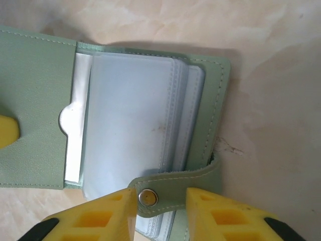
Input: What lateral and vertical jog brings the TCP onto the line toward the card holder at 35,100?
A. right by 82 millimetres, then down by 30 millimetres
B. left by 82 millimetres, then up by 30 millimetres
C. right by 82 millimetres, then up by 30 millimetres
D. left by 82 millimetres, then down by 30 millimetres
Output: B. left by 82 millimetres, then up by 30 millimetres
Input: How far to go forward till I'm level with the card holder at 35,100?
A. 12 millimetres
B. 25 millimetres
C. 52 millimetres
Output: C. 52 millimetres
